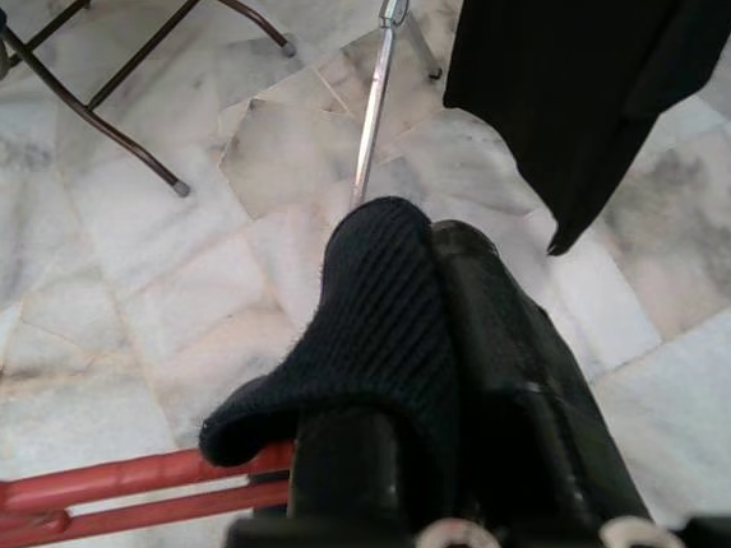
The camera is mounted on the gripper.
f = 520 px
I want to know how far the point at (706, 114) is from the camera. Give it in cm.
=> 109.1 cm
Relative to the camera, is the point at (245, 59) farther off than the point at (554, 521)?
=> yes
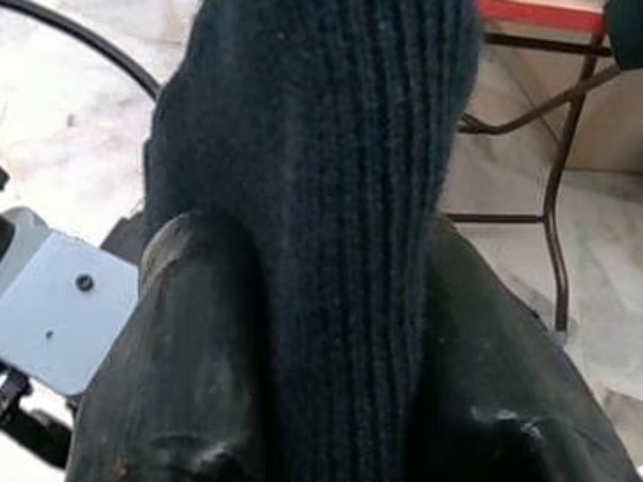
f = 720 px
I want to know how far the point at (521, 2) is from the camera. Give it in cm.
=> 63.9 cm
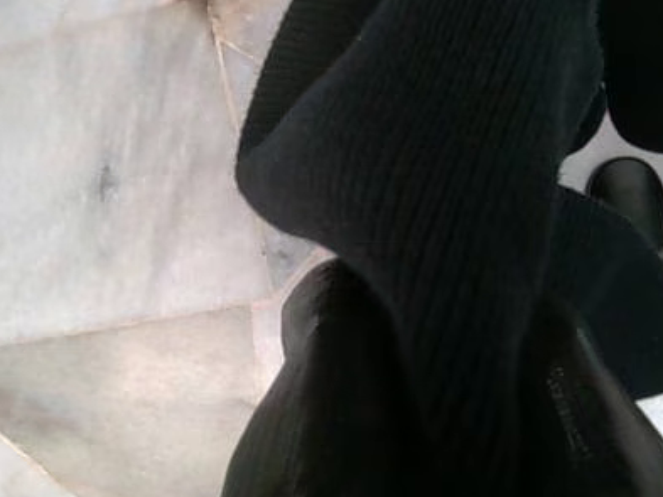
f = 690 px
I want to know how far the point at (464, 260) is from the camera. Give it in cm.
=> 6.1 cm
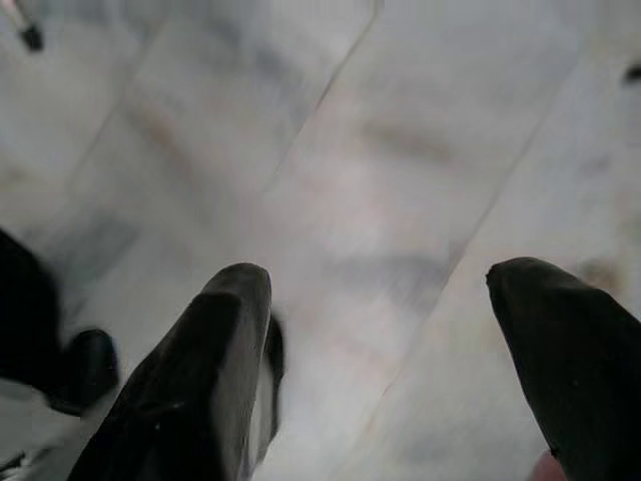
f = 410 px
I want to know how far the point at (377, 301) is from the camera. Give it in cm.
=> 62.7 cm
